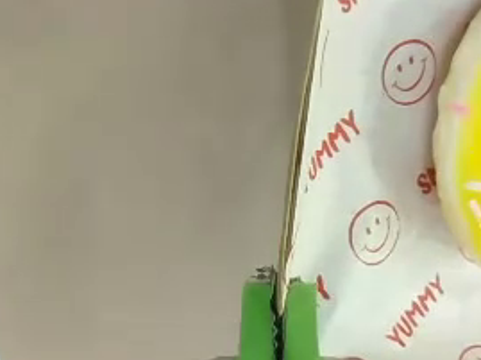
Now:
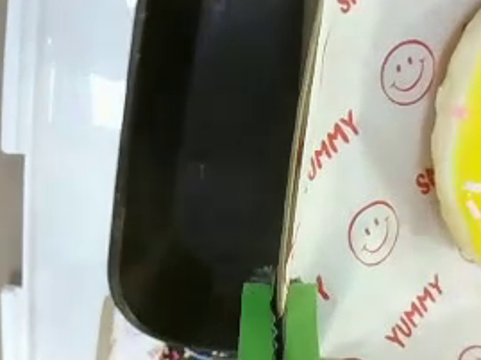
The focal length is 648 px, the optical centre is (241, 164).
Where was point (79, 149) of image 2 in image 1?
hidden
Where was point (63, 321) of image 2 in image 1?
hidden
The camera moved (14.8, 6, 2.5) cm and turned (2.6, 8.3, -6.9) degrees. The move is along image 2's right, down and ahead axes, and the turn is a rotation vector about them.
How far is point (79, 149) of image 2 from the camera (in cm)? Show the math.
Same point in image 1: hidden, so can't triangulate
Depth ≈ 41.4 cm
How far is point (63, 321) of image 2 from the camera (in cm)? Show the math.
Same point in image 1: hidden, so can't triangulate
Depth ≈ 45.2 cm
